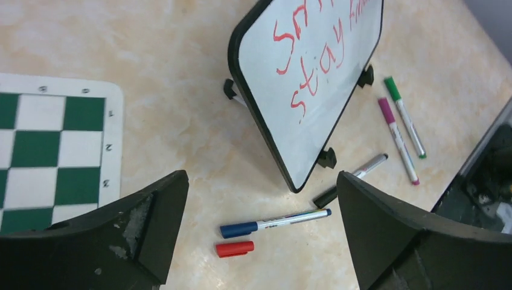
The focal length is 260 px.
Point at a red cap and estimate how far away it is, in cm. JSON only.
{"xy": [235, 249], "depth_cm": 27.9}
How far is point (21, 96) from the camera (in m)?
0.253
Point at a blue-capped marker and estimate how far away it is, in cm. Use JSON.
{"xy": [237, 229], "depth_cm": 28.4}
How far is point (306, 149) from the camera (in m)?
0.284
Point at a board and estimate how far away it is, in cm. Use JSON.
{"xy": [61, 113], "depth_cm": 26.1}
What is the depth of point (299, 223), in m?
0.321
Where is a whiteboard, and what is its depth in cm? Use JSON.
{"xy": [303, 43], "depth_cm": 21.5}
